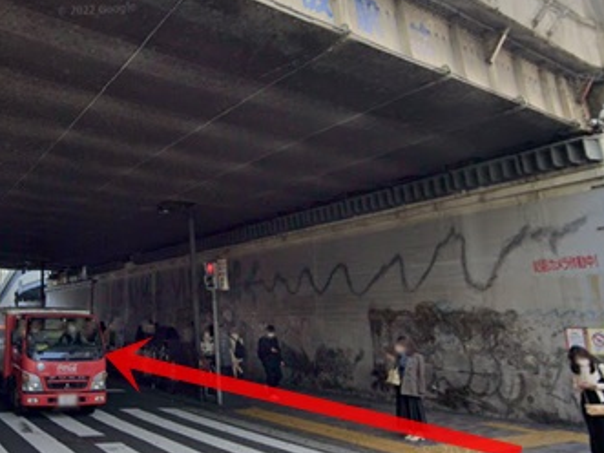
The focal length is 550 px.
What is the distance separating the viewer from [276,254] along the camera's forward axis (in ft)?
69.6

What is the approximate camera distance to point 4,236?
73.1 feet

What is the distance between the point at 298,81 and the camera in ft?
31.9

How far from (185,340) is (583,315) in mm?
16642

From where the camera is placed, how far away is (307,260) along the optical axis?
1973cm

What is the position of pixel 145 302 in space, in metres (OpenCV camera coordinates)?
(-8.58, 4.06, 28.43)

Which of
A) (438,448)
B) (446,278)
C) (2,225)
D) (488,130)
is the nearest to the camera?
(438,448)

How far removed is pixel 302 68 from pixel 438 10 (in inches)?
113

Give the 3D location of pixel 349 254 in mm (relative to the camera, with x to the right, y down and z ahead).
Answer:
(1204, 887, 18282)

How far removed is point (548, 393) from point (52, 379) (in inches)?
434

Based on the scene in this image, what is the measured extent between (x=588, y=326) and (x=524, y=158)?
12.8ft

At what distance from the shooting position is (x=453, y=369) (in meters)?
15.3

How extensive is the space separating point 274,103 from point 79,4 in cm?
443

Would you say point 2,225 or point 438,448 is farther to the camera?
point 2,225

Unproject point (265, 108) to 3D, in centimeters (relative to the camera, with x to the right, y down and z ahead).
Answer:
(-82, -225, 1067)

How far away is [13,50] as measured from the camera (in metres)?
7.44

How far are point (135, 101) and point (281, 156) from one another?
467 cm

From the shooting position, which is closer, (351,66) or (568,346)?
(351,66)

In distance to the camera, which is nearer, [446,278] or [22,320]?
[22,320]

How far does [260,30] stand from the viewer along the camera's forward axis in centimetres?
797

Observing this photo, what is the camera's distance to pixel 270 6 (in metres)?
7.46

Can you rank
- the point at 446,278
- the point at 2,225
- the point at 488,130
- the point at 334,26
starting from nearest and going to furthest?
the point at 334,26 → the point at 488,130 → the point at 446,278 → the point at 2,225

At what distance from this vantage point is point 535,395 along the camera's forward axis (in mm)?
13851
